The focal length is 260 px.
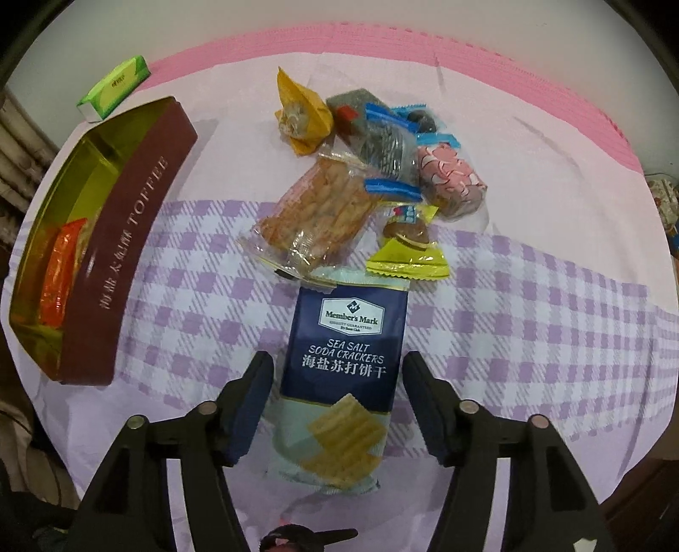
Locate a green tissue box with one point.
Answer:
(115, 87)

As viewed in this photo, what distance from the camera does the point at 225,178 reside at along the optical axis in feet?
0.626

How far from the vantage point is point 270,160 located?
7.66 inches

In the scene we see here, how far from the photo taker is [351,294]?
5.61 inches

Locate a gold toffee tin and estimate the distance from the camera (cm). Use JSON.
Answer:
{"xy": [140, 212], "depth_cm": 16.3}

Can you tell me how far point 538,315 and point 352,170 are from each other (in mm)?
175

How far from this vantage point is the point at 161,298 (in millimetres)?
164

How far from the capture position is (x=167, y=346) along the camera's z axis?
155 millimetres

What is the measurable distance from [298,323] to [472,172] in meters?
0.146

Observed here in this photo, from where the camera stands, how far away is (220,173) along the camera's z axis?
0.193 m

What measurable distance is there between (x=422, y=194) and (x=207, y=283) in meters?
0.158

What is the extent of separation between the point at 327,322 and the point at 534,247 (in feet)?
0.587

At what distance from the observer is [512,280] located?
16.4 cm

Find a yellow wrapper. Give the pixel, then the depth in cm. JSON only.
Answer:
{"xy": [408, 259], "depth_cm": 14.2}

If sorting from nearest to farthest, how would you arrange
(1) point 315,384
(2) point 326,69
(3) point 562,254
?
(1) point 315,384 → (3) point 562,254 → (2) point 326,69

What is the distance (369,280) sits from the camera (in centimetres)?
14.4

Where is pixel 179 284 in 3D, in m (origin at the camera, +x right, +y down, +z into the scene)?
(-0.115, -0.003, 0.167)

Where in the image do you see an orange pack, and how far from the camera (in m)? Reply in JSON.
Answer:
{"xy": [301, 115], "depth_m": 0.165}

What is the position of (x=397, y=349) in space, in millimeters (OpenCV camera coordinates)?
(31, 32, 135)

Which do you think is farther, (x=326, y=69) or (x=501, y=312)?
(x=326, y=69)

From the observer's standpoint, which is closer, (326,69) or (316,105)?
(316,105)
